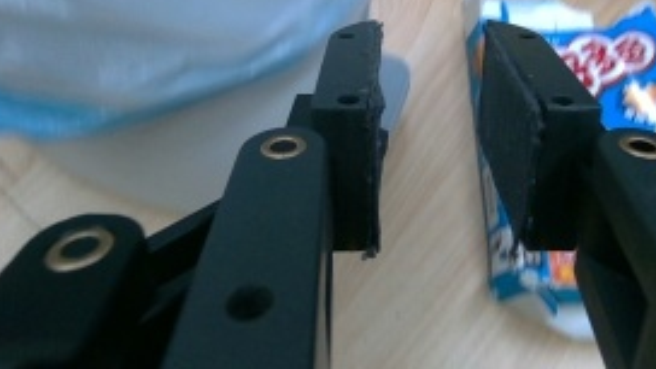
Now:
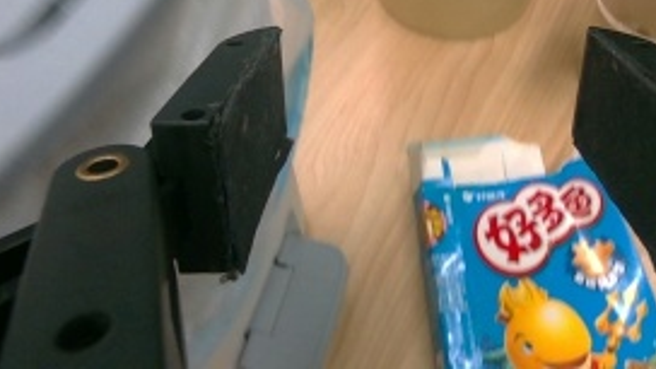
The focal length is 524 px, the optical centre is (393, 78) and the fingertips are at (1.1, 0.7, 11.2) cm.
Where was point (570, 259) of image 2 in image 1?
[621, 98]
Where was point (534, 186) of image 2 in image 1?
[588, 37]
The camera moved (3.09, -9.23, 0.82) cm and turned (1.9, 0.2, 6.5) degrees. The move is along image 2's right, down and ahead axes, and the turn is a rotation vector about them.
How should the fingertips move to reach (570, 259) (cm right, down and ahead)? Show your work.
In image 1: (621, 98)
Lens distortion: small
With the camera's turn undone = (621, 98) rotated by (-1.9, -0.2, -6.5) degrees = (621, 90)
Disparity in y = 90 - 259 = -169 px
Pixels from centre = 90 - 78 = 12 px
Depth = (focal length * move down - pixels from centre * move ahead) / disparity = (524 * (-9.23) - 12 * 0.82) / (-169) = (-4836.52 - 9.84) / (-169) = -4846.36 / (-169) = 28.7 cm
Right of the camera = (x - centre x) * depth / focal length = (570 - 393) * 28.7 / 524 = 9.7 cm
Down from the camera = (y - centre y) * depth / focal length = (259 - 78) * 28.7 / 524 = 9.9 cm
From the fingertips = (right, down, depth) - fingertips = (9.7, 9.9, 28.7) - (1.1, 0.7, 11.2) = (8.6, 9.2, 17.5) cm
If I closed now, would that point be between the fingertips? no
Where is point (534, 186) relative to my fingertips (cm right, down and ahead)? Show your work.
In image 1: (588, 37)
Lens distortion: small
With the camera's turn undone = (588, 37) rotated by (-1.9, -0.2, -6.5) degrees = (581, 33)
Disparity in y = 33 - 186 = -153 px
Pixels from centre = 33 - 78 = -45 px
Depth = (focal length * move down - pixels from centre * move ahead) / disparity = (524 * (-9.23) - (-45) * 0.82) / (-153) = (-4836.52 - (-36.9)) / (-153) = -4799.62 / (-153) = 31.4 cm
Right of the camera = (x - centre x) * depth / focal length = (534 - 393) * 31.4 / 524 = 8.4 cm
Down from the camera = (y - centre y) * depth / focal length = (186 - 78) * 31.4 / 524 = 6.5 cm
From the fingertips = (right, down, depth) - fingertips = (8.4, 6.5, 31.4) - (1.1, 0.7, 11.2) = (7.3, 5.8, 20.2) cm
If I closed now, would that point be between the fingertips? no
